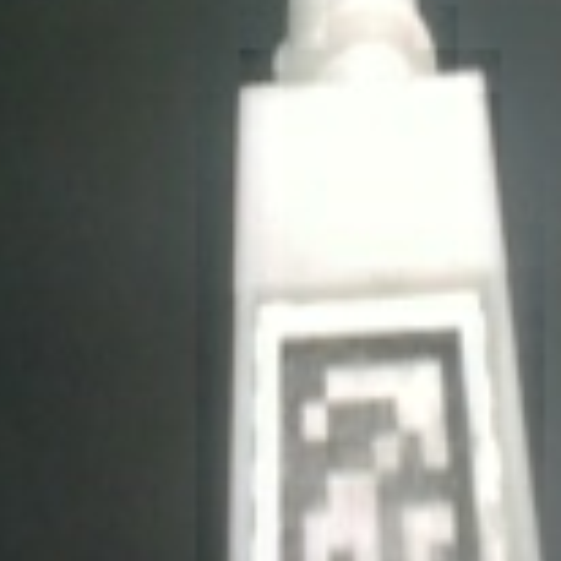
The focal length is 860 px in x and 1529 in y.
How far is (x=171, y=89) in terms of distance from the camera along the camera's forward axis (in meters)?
0.154

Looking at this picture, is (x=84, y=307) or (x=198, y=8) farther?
(x=198, y=8)

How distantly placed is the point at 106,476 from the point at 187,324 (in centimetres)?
1.8

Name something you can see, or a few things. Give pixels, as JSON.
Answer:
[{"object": "white leg", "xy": [383, 411]}]

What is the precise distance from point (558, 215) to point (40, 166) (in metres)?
0.087

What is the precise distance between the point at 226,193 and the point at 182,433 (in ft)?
0.088

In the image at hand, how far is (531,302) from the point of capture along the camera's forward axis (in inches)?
5.04

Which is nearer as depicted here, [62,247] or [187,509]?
[187,509]

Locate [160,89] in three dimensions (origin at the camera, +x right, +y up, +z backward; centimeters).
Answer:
(-2.1, 1.9, -15.5)

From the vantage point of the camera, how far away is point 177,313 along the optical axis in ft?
0.444

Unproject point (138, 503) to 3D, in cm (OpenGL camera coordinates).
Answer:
(-2.0, -1.8, -12.4)

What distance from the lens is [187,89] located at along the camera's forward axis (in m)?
0.154

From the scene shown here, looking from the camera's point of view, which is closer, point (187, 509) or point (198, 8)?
point (187, 509)

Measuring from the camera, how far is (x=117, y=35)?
16.1 centimetres

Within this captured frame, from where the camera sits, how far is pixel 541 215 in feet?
0.440

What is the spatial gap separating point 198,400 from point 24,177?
0.141 ft

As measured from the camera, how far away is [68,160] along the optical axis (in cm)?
15.1

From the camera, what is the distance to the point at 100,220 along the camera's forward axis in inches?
5.69
